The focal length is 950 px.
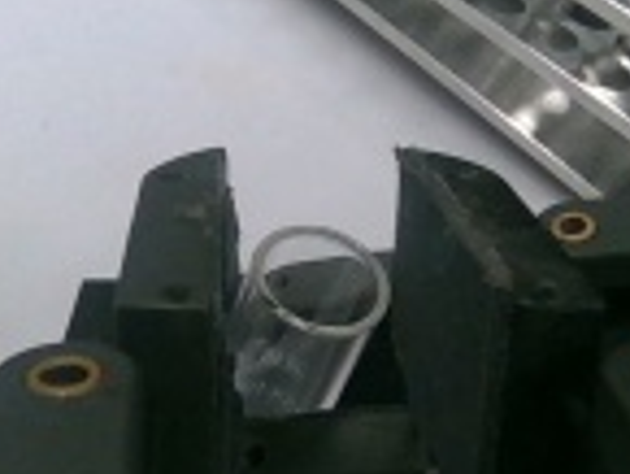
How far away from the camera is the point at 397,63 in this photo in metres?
0.380

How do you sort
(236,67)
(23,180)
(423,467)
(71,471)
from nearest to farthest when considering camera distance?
(71,471)
(423,467)
(23,180)
(236,67)

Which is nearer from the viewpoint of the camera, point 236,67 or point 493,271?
point 493,271

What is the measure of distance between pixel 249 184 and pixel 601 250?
8.18 inches

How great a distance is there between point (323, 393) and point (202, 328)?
0.111ft

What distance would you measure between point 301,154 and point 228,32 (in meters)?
0.068

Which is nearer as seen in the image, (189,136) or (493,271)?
(493,271)

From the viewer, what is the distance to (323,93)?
35.6 cm

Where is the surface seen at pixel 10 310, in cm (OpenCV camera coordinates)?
(-8.5, 2.0, 25.6)

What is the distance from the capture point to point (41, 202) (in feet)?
0.933

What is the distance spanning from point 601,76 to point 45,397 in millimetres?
292

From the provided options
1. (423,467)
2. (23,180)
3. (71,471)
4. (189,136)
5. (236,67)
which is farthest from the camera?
(236,67)

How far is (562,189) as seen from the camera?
0.351 metres

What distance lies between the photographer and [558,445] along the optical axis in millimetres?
79

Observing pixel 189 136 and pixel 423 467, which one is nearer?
pixel 423 467

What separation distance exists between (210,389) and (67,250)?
0.208 metres

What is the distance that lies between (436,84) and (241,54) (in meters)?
0.078

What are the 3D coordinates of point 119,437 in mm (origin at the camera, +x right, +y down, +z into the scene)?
(-14, 14, 65)

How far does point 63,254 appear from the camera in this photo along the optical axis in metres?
0.274

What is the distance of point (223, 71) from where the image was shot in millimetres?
350

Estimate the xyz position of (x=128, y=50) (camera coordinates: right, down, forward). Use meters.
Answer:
(-0.070, -0.069, 0.343)

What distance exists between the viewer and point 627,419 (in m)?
0.068

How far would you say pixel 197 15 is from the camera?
369mm
